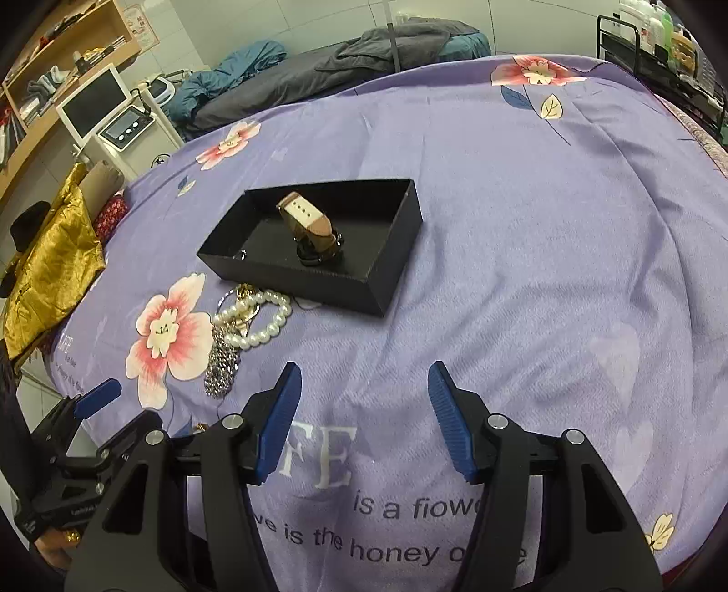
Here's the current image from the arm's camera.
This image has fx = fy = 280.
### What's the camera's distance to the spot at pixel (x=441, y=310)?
around 17.1 centimeters

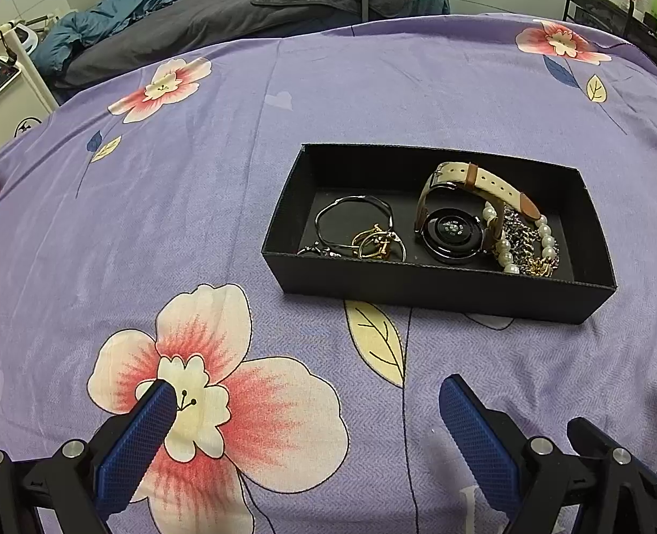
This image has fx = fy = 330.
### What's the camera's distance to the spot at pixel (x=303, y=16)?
around 58.9 centimeters

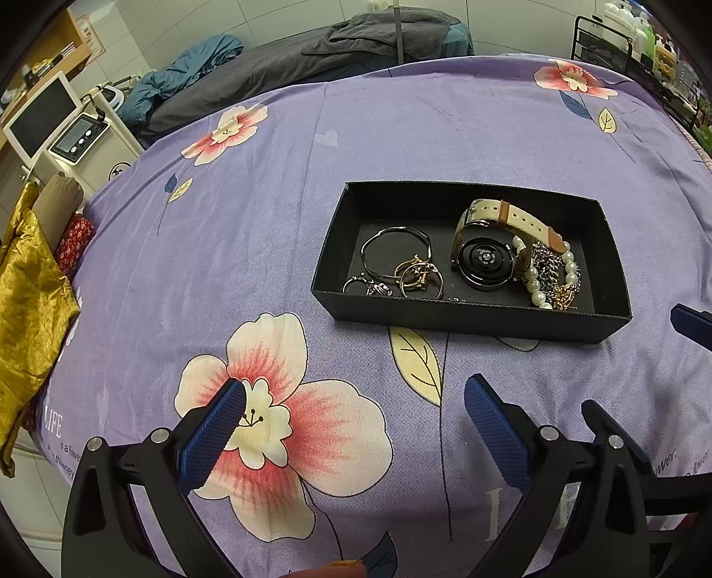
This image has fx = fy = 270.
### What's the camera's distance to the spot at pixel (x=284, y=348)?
around 18.6 centimeters

